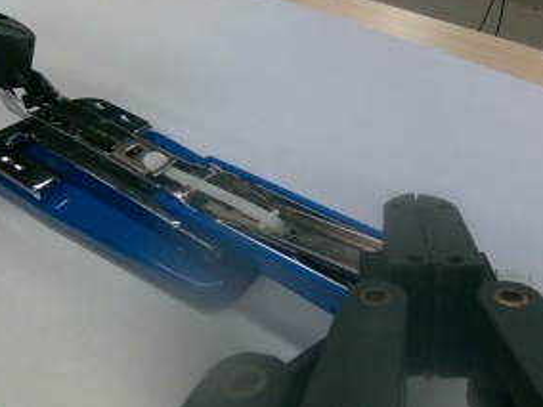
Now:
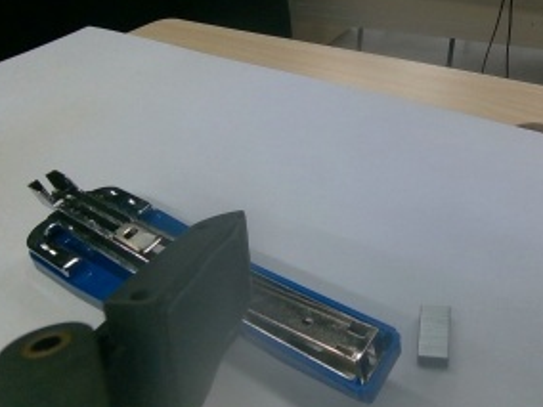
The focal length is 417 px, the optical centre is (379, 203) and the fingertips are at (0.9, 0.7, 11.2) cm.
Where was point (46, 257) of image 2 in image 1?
[10, 172]
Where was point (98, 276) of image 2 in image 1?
[79, 201]
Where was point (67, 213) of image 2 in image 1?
[46, 122]
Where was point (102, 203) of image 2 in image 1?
[93, 114]
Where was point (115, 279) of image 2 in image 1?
[105, 208]
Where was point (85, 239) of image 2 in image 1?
[66, 156]
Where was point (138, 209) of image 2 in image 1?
[134, 128]
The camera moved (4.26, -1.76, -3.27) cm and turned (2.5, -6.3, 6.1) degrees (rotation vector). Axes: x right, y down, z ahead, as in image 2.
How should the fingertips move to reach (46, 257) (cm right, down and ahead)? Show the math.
Match in image 1: (10, 172)
Lens distortion: small
Corrected for the turn = (10, 172) rotated by (-2.5, 6.3, -6.1) degrees = (85, 226)
Disparity in x = 85 - 46 = 39 px
Pixels from centre = 85 - 379 = -294 px
Depth = (focal length * move right - pixels from centre * move ahead) / disparity = (417 * 4.26 - (-294) * (-3.27)) / 39 = (1776.42 - 961.38) / 39 = 815.04 / 39 = 20.9 cm
Right of the camera: about -16.9 cm
Down from the camera: about 2.7 cm
Offset = (right, down, depth) - fingertips = (-16.9, 2.7, 20.9) - (0.9, 0.7, 11.2) = (-17.8, 2.0, 9.7) cm
Would the fingertips close on that exact spot? no
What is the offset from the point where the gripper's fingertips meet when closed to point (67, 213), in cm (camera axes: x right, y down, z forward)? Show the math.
Match in image 1: (46, 122)
Lens distortion: small
Corrected for the turn = (46, 122) rotated by (-2.5, 6.3, -6.1) degrees = (112, 177)
Disparity in x = 112 - 67 = 45 px
Pixels from centre = 112 - 379 = -267 px
Depth = (focal length * move right - pixels from centre * move ahead) / disparity = (417 * 4.26 - (-267) * (-3.27)) / 45 = (1776.42 - 873.09) / 45 = 903.33 / 45 = 20.1 cm
Right of the camera: about -15.2 cm
Down from the camera: about 0.5 cm
Offset = (right, down, depth) - fingertips = (-15.2, 0.5, 20.1) - (0.9, 0.7, 11.2) = (-16.1, -0.2, 8.9) cm
Would the fingertips close on that exact spot? no
